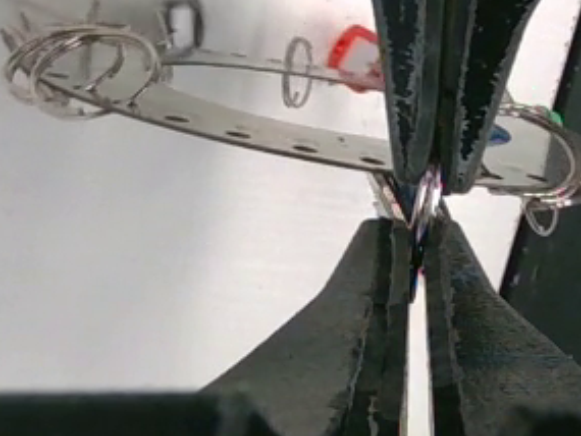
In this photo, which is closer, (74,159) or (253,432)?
(253,432)

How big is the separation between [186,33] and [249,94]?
3.4 centimetres

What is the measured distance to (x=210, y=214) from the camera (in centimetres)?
36.3

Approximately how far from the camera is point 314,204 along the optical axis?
1.218 feet

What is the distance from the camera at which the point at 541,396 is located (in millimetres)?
77

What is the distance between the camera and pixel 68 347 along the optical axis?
37.2cm

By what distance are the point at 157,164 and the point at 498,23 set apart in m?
0.261

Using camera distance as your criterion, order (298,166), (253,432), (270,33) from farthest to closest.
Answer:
1. (298,166)
2. (270,33)
3. (253,432)

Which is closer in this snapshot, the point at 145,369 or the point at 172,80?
the point at 172,80

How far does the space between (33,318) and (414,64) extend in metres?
0.283

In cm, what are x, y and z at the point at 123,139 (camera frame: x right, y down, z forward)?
(-6.1, -3.0, 34.5)

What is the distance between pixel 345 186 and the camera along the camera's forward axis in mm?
371

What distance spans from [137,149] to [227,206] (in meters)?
0.042

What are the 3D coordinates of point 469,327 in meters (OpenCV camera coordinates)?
(0.019, 0.012, 0.095)

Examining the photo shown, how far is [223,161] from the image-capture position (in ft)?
1.169

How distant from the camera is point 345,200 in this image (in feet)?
1.224

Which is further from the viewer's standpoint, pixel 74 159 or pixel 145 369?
pixel 145 369

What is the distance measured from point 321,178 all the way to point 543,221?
106 millimetres

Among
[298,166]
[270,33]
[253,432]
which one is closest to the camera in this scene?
[253,432]

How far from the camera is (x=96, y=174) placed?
1.144 feet

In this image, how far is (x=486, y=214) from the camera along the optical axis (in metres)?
0.388

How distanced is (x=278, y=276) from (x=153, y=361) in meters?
0.061

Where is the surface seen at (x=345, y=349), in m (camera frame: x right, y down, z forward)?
(0.006, 0.013, 0.090)
